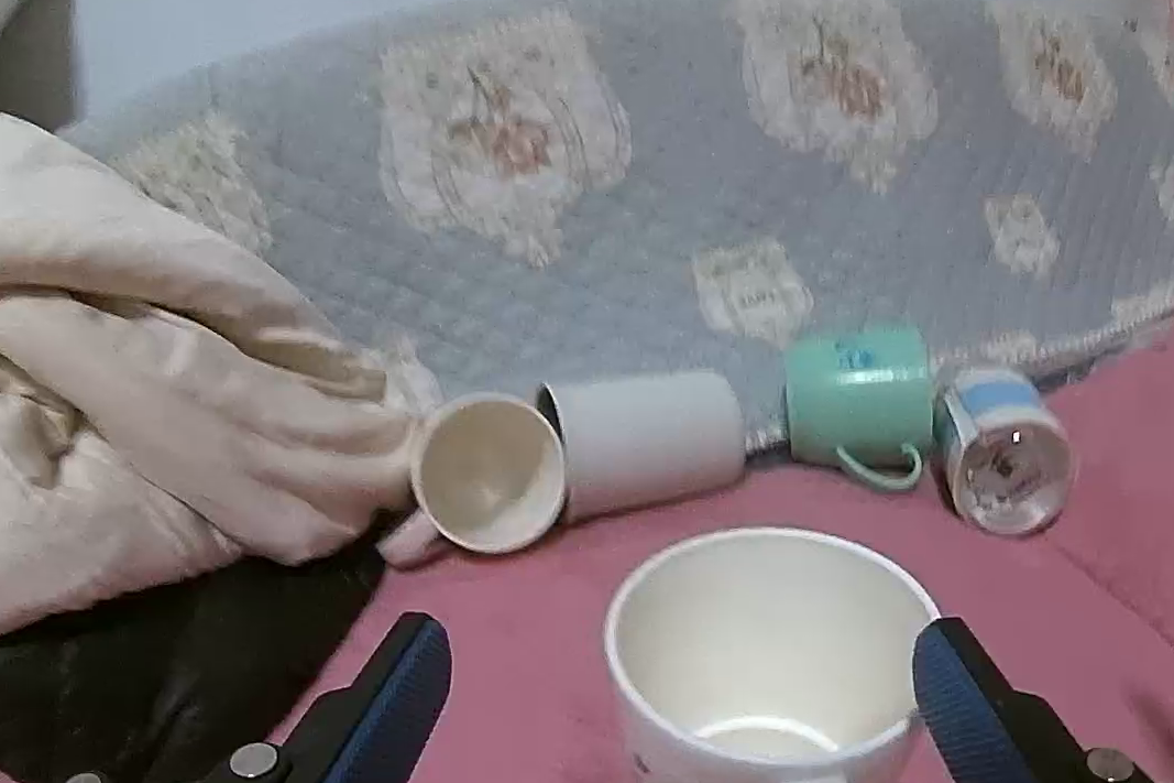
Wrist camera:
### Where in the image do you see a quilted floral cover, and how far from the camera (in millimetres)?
[679, 167], 492 millimetres

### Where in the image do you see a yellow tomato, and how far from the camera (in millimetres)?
Not in frame.

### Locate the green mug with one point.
[854, 398]

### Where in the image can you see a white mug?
[767, 696]

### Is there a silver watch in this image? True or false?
False.

